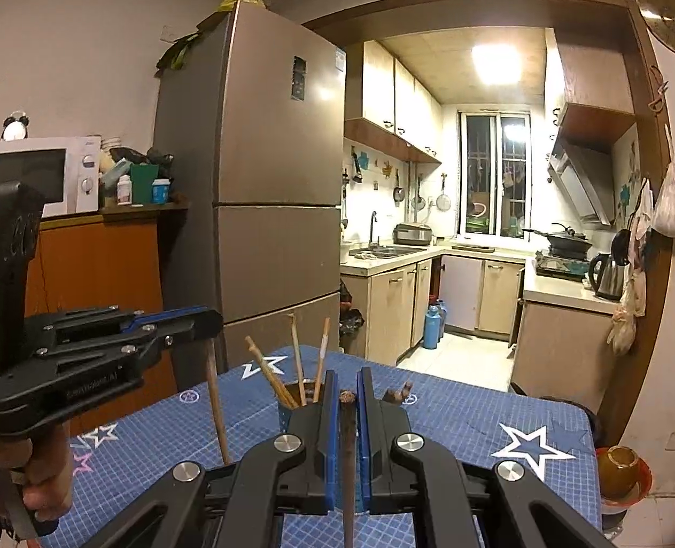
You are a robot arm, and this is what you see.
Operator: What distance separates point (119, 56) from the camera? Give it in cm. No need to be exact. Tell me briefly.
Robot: Maybe 94cm.
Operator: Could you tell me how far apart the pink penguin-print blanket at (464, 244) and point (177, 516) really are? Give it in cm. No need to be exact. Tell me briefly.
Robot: I can't answer that: there isn't a pink penguin-print blanket in the photo.
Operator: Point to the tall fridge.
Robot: (272, 185)
